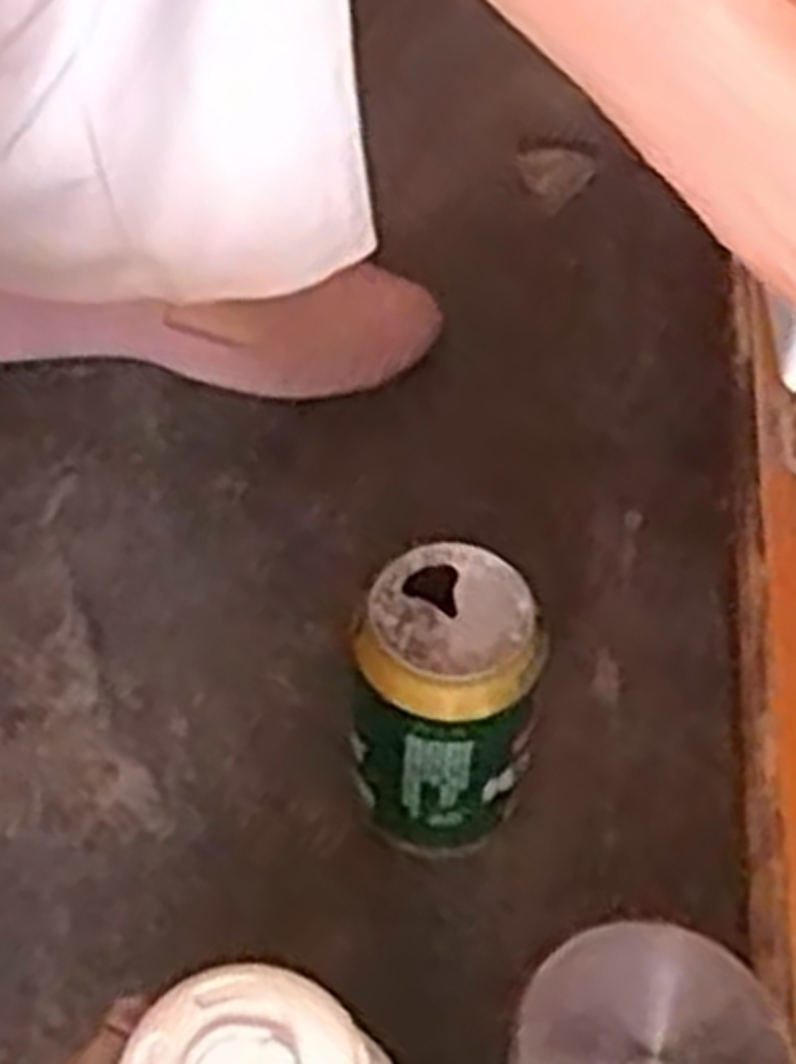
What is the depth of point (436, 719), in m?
0.539
